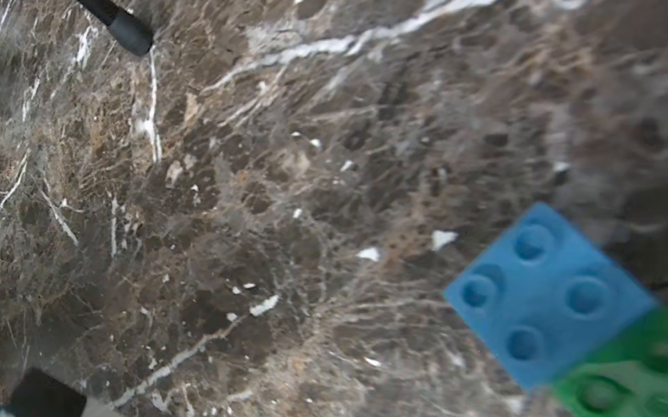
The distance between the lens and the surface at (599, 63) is 0.171 m.
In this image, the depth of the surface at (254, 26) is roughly 0.253 m.
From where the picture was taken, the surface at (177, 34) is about 0.289 m away.
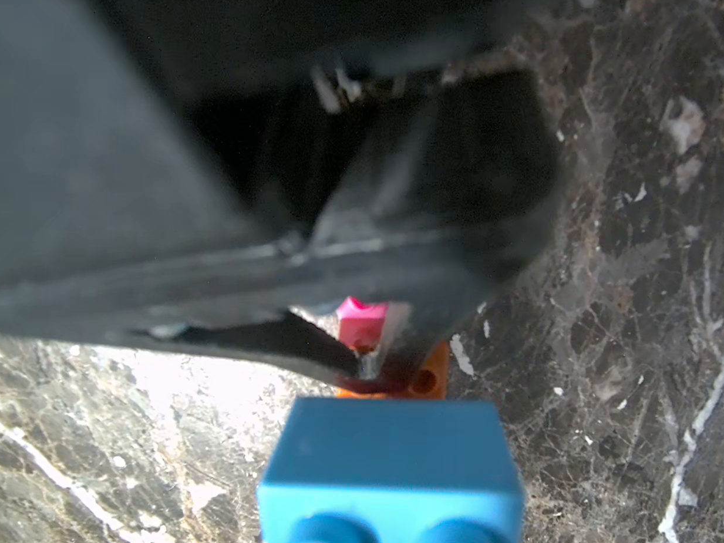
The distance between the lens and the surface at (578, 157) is 0.131 m.
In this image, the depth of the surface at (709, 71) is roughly 0.124 m.
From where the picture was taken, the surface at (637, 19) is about 0.120 m away.
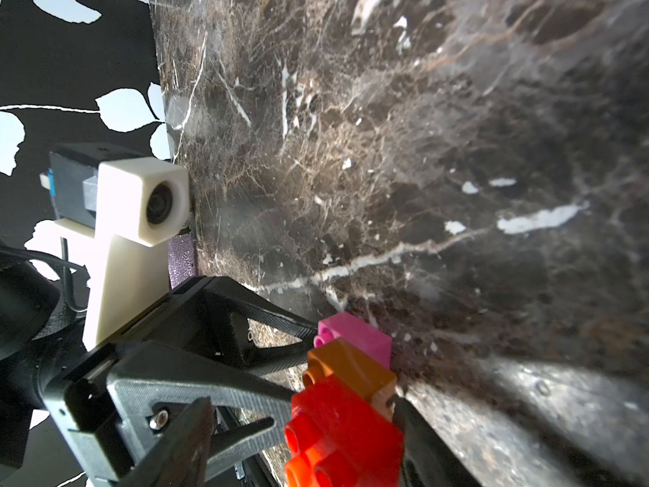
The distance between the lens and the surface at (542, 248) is 0.084 m.
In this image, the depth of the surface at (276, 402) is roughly 0.105 m.
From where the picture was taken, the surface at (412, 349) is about 0.123 m away.
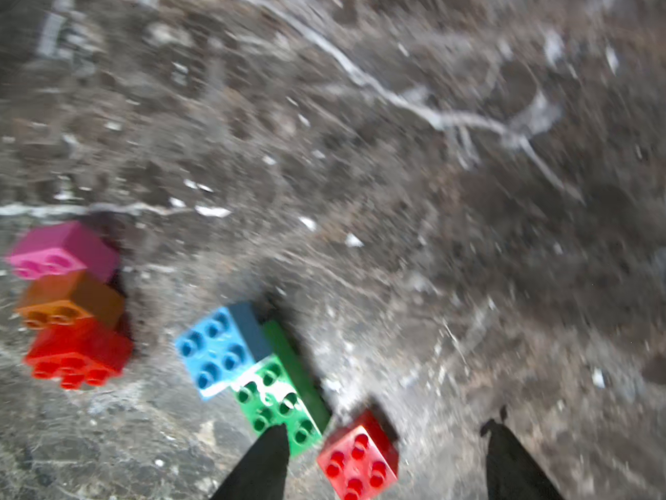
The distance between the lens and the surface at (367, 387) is 0.199 m.
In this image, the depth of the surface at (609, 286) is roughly 0.165 m.
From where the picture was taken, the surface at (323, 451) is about 0.188 m away.
